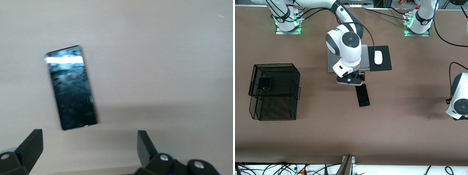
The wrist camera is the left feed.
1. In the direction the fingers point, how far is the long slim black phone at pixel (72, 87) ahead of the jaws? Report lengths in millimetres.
160 mm
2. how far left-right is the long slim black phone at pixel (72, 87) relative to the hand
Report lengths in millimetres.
46 mm to the left
